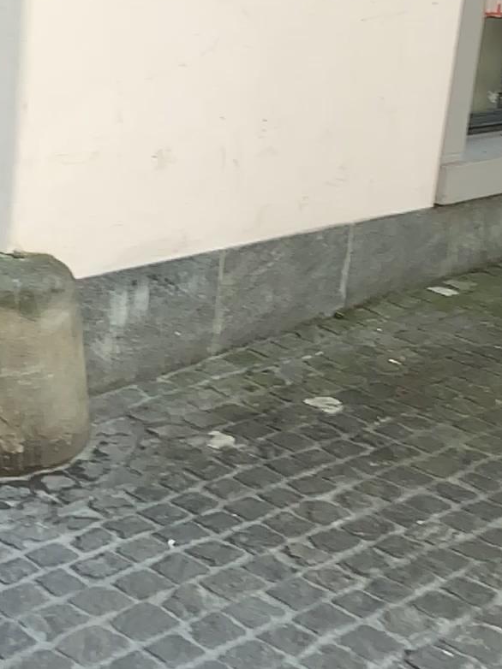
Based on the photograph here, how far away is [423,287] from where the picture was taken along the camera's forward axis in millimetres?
4643

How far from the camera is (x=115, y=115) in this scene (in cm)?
340

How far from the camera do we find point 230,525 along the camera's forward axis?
296 cm

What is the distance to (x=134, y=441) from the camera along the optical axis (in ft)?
11.0

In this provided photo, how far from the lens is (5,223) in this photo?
3.26 m

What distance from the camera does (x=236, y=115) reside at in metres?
3.74

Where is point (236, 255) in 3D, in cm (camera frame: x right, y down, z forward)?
(-4, -23, 392)

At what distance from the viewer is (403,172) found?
441cm

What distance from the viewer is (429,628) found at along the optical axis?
8.54 feet

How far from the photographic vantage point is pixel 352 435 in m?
3.48
